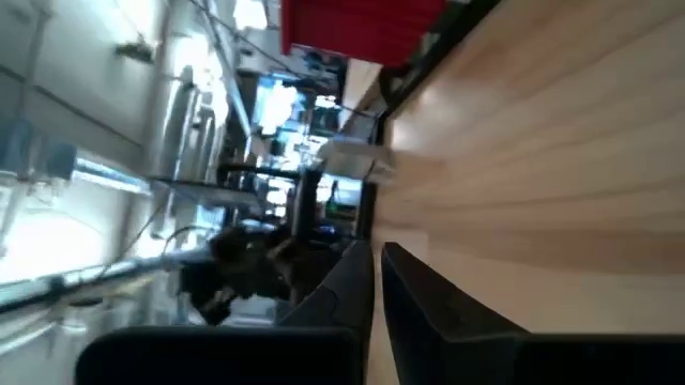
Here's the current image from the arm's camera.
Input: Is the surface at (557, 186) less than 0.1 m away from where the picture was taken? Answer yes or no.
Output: No.
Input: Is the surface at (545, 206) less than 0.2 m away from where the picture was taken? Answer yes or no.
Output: No.
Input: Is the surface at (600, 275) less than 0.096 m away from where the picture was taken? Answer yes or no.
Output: No.
